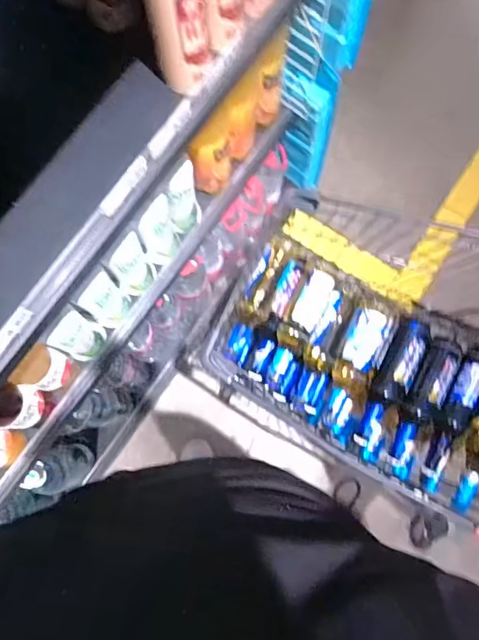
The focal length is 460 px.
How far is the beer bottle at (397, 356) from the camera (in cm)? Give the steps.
Opposite edges: (420, 321), (382, 402)
Physical span ≈ 18.1 cm
Span in pixels = √((420 − 382)² + (402 − 321)²) = 89 px
Distance from the camera = focal length × physical span ÷ span in pixels = 460 × 18.1 ÷ 89 = 93.6 cm
